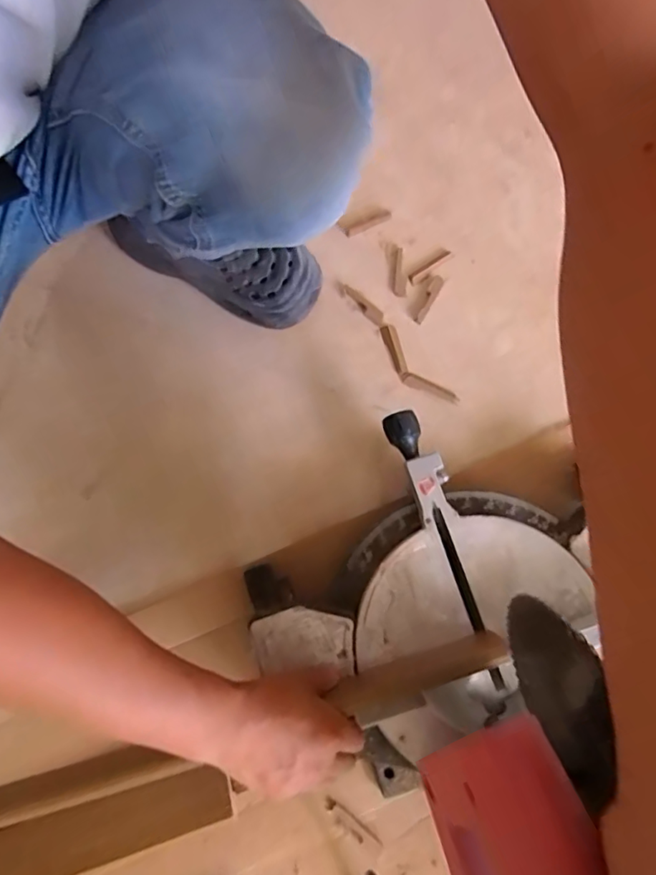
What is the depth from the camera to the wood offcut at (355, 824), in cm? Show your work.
Opposite edges: (324, 800), (380, 848)
Physical span across the view ≈ 7.9 cm
Apparent span = √((380 − 324)² + (848 − 800)²) = 74 px
Focal length ≈ 520 px
Distance from the camera = focal length × physical span / apparent span = 520 × 7.9 / 74 = 55.5 cm
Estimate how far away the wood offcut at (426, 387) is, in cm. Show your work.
Opposite edges: (401, 375), (458, 401)
Physical span across the view ≈ 8.0 cm
Apparent span = √((458 − 401)² + (401 − 375)²) = 63 px
Distance from the camera = focal length × physical span / apparent span = 520 × 8.0 / 63 = 66.0 cm
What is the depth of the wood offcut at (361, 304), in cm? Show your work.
Opposite edges: (341, 283), (383, 325)
Physical span across the view ≈ 7.9 cm
Apparent span = √((383 − 341)² + (325 − 283)²) = 59 px
Distance from the camera = focal length × physical span / apparent span = 520 × 7.9 / 59 = 69.6 cm
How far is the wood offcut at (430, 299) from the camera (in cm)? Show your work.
Opposite edges: (439, 275), (415, 323)
Physical span across the view ≈ 7.0 cm
Apparent span = √((439 − 415)² + (323 − 275)²) = 54 px
Distance from the camera = focal length × physical span / apparent span = 520 × 7.0 / 54 = 67.4 cm
